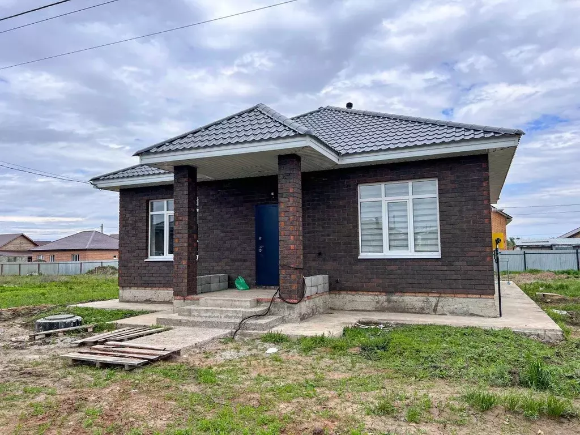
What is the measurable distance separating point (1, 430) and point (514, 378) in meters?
5.01

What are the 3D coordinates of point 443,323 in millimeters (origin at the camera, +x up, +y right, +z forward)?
(-1903, 2770, 7766)

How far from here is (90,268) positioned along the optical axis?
112 feet

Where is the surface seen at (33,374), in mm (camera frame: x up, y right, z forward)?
(-1952, -3184, 5355)

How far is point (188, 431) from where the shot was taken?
3.51 meters

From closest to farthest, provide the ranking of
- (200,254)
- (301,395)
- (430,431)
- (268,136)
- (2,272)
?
1. (430,431)
2. (301,395)
3. (268,136)
4. (200,254)
5. (2,272)

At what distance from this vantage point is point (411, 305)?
8938 mm

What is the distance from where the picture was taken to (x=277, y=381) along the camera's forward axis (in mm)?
4770

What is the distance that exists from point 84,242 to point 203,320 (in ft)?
148

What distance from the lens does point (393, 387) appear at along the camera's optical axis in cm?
451

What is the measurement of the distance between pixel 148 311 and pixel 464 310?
696 cm

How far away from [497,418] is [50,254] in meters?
54.3

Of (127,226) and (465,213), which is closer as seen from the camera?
(465,213)

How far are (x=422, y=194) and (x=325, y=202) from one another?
212 cm

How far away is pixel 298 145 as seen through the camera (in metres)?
7.59

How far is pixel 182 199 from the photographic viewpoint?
9.09 metres

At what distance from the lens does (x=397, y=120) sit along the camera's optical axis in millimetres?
10250

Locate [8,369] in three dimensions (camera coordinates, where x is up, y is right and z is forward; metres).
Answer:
(-1.99, -3.70, 5.66)

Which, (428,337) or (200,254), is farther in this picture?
(200,254)

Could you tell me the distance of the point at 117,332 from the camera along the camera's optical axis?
747 centimetres

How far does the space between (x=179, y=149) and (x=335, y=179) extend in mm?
3489

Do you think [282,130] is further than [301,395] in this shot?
Yes

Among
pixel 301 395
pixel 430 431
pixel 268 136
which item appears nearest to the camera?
pixel 430 431
